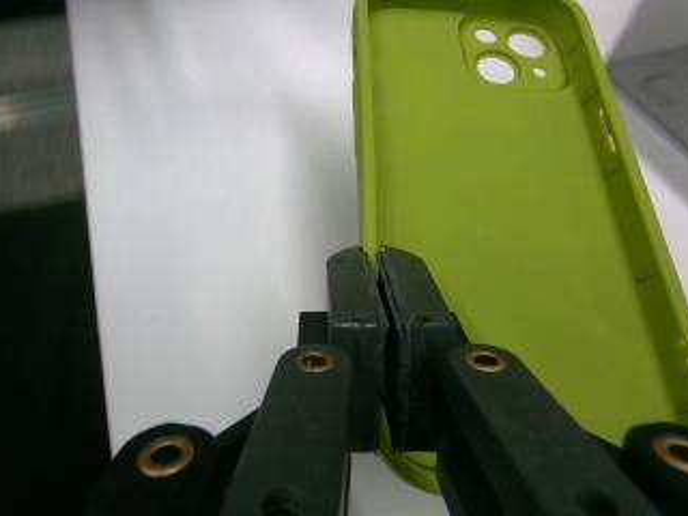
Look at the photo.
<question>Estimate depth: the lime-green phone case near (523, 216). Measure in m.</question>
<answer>about 0.132 meters</answer>
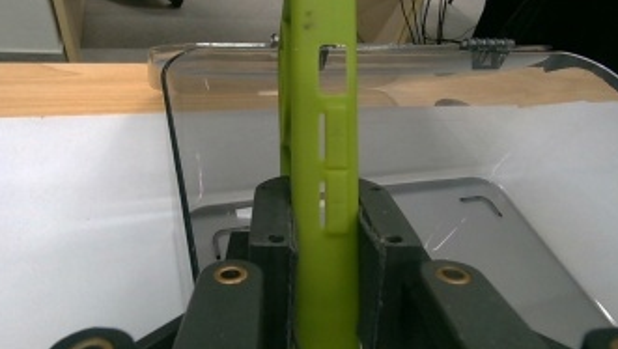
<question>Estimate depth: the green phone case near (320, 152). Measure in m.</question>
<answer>about 0.074 meters</answer>
